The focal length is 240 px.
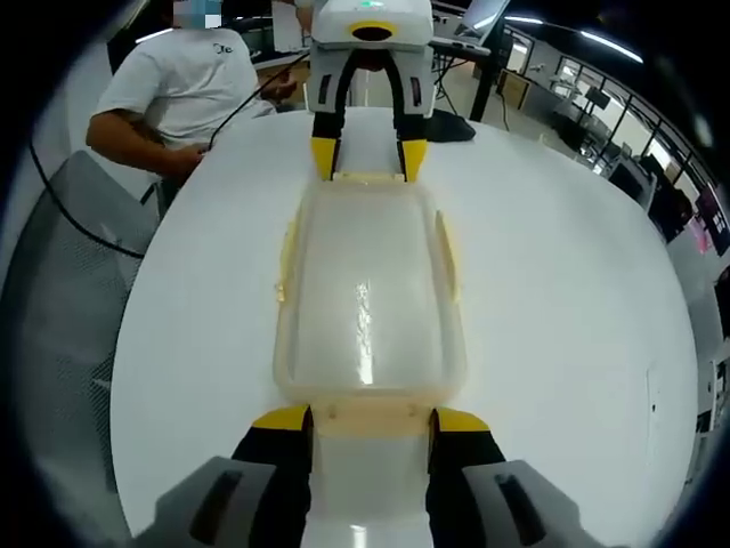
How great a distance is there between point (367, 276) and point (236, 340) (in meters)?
0.10

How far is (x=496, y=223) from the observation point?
0.639 feet

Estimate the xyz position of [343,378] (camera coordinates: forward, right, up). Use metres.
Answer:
(0.128, -0.013, -0.049)

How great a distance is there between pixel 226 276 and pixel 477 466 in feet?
0.62

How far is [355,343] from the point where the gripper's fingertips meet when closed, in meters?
0.03

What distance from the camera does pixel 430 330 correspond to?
14.3 cm

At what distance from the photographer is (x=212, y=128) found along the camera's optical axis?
1.351 feet

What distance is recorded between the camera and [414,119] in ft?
0.52

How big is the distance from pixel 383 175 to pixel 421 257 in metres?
0.09

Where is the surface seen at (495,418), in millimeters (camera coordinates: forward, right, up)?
(119, 81, -80)

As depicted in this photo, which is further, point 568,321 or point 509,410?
point 568,321

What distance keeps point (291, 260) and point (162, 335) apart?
0.12m

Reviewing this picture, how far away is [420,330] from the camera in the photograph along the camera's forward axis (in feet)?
0.47

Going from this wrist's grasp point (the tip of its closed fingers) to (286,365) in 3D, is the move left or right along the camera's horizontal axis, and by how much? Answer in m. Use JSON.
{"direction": "left", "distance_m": 0.059}

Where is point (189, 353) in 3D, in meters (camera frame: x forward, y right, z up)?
(0.132, -0.124, -0.044)

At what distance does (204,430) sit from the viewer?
0.11 meters

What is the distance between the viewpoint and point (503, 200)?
212mm

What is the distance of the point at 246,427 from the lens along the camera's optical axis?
114mm

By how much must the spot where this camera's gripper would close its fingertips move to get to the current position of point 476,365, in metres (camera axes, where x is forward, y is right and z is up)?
(0.008, 0.058, 0.007)

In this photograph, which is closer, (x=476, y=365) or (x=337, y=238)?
(x=476, y=365)

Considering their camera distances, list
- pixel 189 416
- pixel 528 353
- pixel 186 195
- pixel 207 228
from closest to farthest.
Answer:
pixel 189 416 → pixel 528 353 → pixel 207 228 → pixel 186 195

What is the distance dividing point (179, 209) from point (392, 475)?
0.31m

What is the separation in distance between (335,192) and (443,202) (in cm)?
9.8

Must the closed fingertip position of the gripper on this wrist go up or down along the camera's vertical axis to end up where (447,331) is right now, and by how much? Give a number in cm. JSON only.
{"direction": "up", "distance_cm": 2.9}

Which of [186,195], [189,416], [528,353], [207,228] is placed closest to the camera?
[189,416]

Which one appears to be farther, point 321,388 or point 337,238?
point 337,238

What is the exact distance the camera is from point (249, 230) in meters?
0.18
